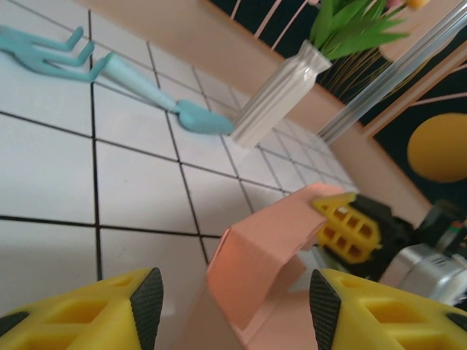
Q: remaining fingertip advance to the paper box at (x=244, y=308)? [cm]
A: 4.2 cm
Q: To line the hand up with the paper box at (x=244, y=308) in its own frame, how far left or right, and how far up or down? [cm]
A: Right by 0.5 cm, down by 6.5 cm
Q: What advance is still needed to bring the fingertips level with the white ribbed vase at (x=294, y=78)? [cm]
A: 36.4 cm
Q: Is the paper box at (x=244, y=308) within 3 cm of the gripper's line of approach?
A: No
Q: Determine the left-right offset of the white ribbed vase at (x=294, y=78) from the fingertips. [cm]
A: Right by 8.6 cm
